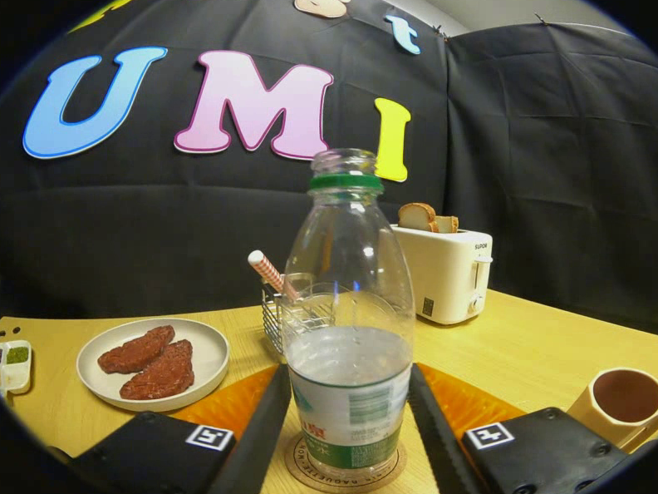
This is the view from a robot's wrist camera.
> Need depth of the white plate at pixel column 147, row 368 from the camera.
Maybe 21.2 centimetres.
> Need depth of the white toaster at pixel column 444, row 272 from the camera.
Maybe 37.4 centimetres.
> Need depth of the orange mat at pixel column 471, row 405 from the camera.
Maybe 8.3 centimetres.
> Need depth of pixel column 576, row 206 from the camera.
Maybe 59.4 centimetres.
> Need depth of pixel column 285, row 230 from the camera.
Maybe 55.2 centimetres.
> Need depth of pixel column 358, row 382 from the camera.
Maybe 9.5 centimetres.
